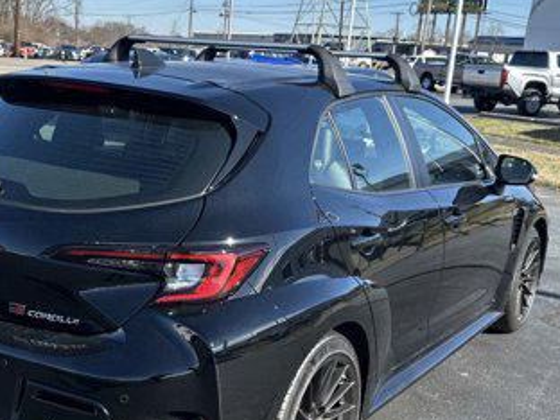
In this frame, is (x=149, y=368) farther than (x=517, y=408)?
No

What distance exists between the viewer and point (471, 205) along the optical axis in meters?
4.23

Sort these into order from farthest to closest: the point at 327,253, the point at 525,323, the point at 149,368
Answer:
the point at 525,323
the point at 327,253
the point at 149,368

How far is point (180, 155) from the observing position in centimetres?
267

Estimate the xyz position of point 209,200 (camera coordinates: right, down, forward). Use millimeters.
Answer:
(-229, -31, 2555)

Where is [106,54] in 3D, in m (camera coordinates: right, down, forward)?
(-0.87, -0.78, 3.99)

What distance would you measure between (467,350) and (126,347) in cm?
319

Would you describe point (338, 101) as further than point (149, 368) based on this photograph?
Yes

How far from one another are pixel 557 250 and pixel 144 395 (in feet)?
21.1

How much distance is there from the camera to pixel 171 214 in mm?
2492

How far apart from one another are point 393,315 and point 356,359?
0.37 metres

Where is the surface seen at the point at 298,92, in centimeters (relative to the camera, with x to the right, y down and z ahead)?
(7, -45, 315)

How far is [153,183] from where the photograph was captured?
8.51 ft

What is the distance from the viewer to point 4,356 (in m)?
2.40

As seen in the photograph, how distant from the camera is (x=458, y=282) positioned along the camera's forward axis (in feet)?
13.7

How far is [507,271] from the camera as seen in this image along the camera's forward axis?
16.2 feet

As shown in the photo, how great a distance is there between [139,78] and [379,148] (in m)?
1.13

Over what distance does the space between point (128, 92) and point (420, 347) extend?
189cm

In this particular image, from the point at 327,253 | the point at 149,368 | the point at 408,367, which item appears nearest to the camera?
the point at 149,368

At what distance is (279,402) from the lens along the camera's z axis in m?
2.62

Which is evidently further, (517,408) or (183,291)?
(517,408)

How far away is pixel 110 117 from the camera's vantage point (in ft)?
9.25

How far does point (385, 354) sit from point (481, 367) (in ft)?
5.46
